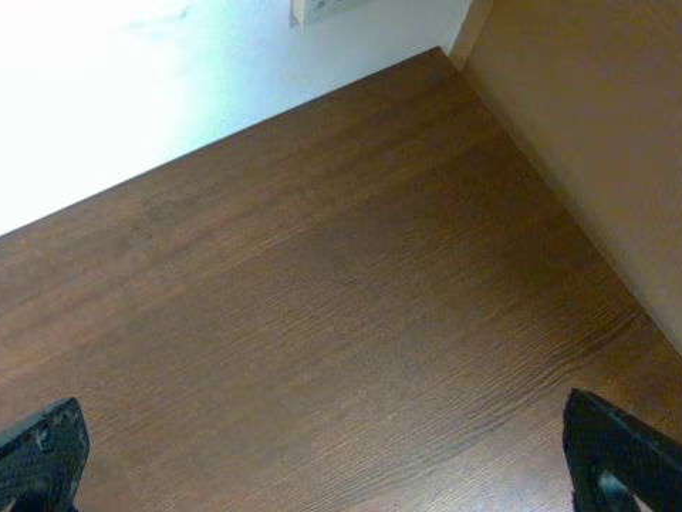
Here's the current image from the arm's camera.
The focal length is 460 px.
the spot at pixel (122, 22) or the spot at pixel (300, 110) farther away	The spot at pixel (300, 110).
the spot at pixel (367, 408) camera distance	45.7 cm.
the spot at pixel (306, 74) depth estimate	51.7 cm.
estimated depth of the spot at pixel (84, 246)	47.0 cm.
sensor-to-spot at pixel (267, 194) distance	52.0 cm.
Euclidean the spot at pixel (300, 110)–the spot at pixel (306, 74)	5.5 cm.
